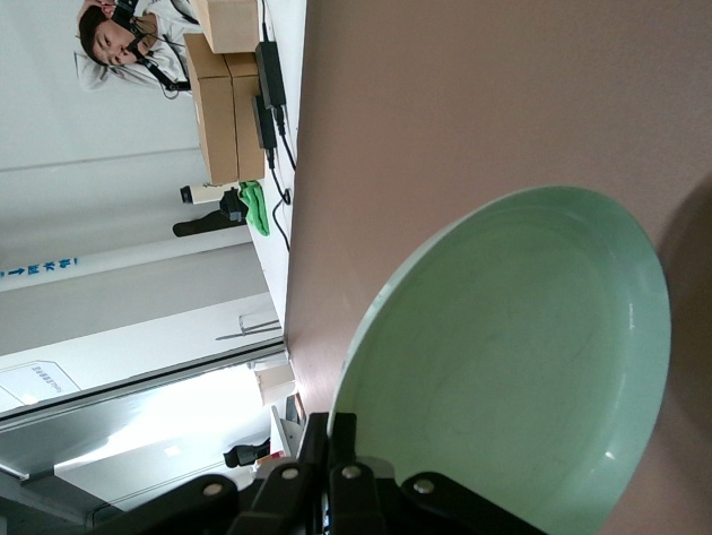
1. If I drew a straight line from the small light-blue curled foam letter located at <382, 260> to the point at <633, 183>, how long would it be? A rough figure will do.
I can't find the small light-blue curled foam letter in this picture.
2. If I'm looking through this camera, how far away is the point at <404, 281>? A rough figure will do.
15 centimetres
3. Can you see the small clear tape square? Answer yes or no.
no
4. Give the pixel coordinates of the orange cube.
I don't see any orange cube in this image.
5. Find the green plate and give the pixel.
<514, 357>
